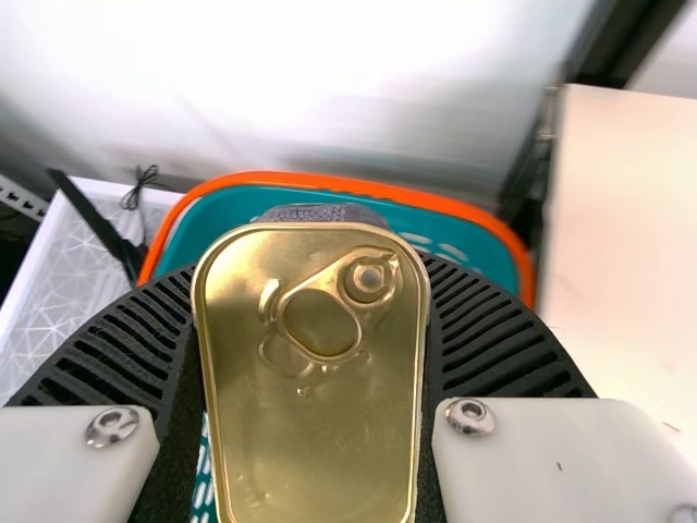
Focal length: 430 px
[request] I'd like the distance from the camera to the spot at pixel (x=599, y=496). [cm]
[reply] 5.5 centimetres
[request] How far from the camera would you say the spot at pixel (x=49, y=43) is (cm)?
[reply] 46.3 centimetres
[request] Determine whether the spot at pixel (x=631, y=231) is located at a distance greater than 60 centimetres from the camera.
[reply] Nope
[request] What's the as-the-crow-flies distance from the spot at pixel (x=631, y=231) to the spot at pixel (x=249, y=491) (cm)?
[reply] 26.2 centimetres
[request] Need depth of the spot at pixel (x=249, y=491) from the camera. [cm]
[reply] 11.0 centimetres
